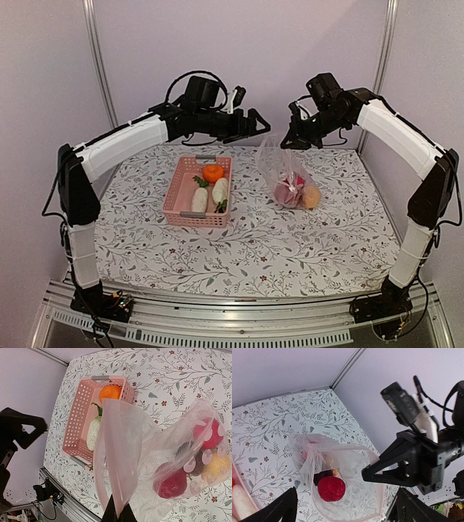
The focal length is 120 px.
[request] I'm trying to tell which is farther from the camera, the point at (x=136, y=396) or the point at (x=38, y=447).
[reply] The point at (x=38, y=447)
[request] is the point at (x=117, y=491) behind the point at (x=34, y=473) depth-wise
(yes/no)
[reply] No
[request] Which one's nearer, the point at (x=20, y=486) or the point at (x=191, y=497)?
[reply] The point at (x=191, y=497)
